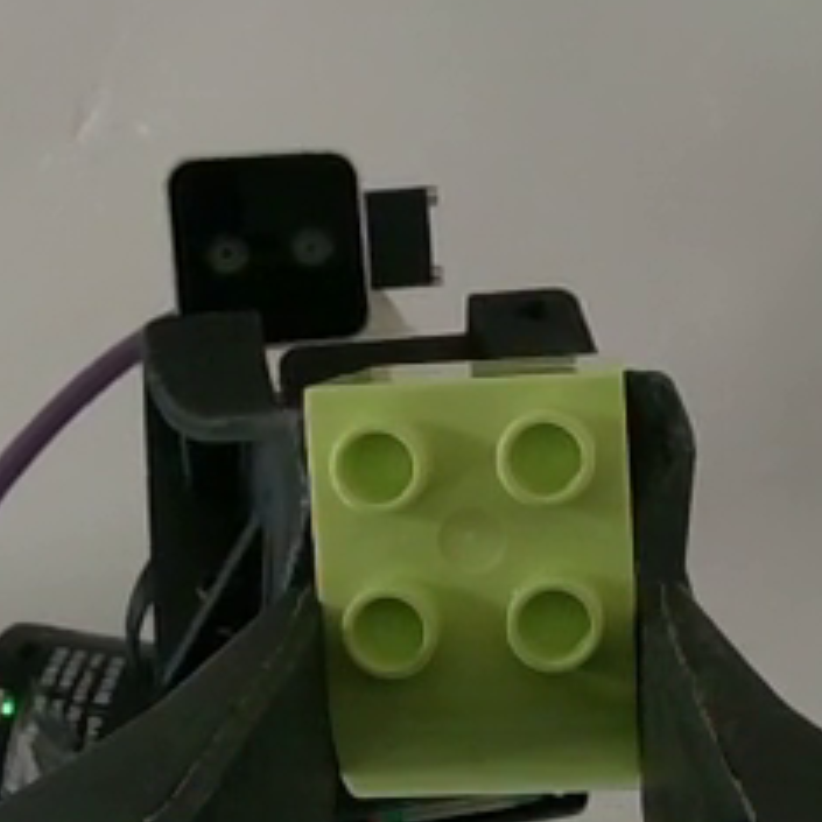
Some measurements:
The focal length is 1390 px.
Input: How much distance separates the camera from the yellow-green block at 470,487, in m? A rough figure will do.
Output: It's 0.13 m away.
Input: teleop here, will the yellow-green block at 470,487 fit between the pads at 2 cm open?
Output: No
